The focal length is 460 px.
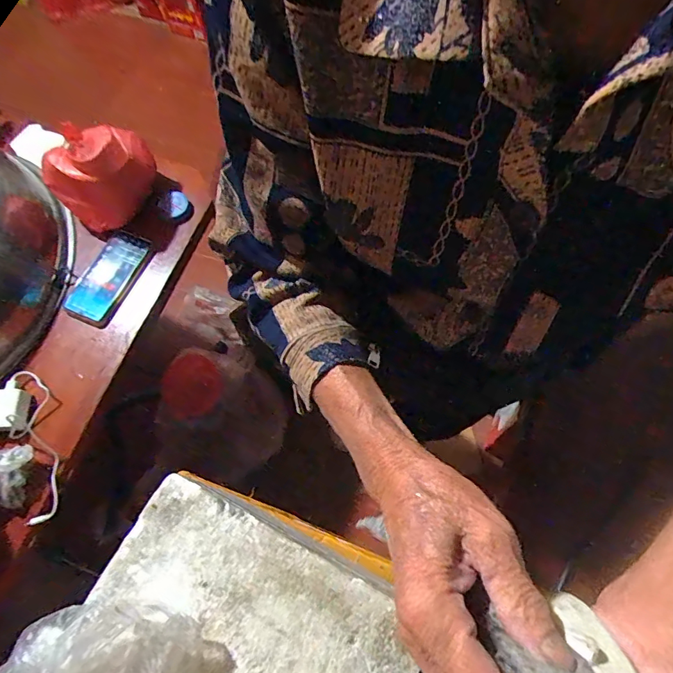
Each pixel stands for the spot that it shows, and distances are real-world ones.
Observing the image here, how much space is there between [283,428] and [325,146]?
37.89 inches

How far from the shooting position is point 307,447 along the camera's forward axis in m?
1.19

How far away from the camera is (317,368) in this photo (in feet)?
1.01

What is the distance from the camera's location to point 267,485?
1112 millimetres

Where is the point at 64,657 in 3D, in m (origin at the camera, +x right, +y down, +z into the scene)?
(-0.197, 0.232, 0.330)

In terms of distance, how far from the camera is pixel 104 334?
74.0cm

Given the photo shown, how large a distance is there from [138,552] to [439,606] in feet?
1.11

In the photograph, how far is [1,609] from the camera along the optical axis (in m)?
0.66

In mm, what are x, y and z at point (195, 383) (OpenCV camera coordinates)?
(-280, 93, 903)

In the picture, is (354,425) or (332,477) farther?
(332,477)

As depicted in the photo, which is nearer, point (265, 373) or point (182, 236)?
point (182, 236)

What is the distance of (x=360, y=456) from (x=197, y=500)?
0.789ft

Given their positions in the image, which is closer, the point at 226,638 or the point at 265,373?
the point at 226,638

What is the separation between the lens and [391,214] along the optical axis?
10.38 inches

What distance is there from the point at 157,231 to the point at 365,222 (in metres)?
0.63

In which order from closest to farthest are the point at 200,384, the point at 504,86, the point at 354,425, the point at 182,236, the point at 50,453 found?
1. the point at 504,86
2. the point at 354,425
3. the point at 50,453
4. the point at 182,236
5. the point at 200,384

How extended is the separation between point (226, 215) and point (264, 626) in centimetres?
34.7

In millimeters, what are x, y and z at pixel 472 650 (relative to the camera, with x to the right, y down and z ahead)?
(53, 124, 180)

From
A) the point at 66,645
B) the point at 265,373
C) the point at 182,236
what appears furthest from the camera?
the point at 265,373

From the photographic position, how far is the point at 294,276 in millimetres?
334

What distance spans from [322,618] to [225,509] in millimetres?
130

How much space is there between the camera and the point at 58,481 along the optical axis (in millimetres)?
663

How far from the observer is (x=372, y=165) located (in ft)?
0.79
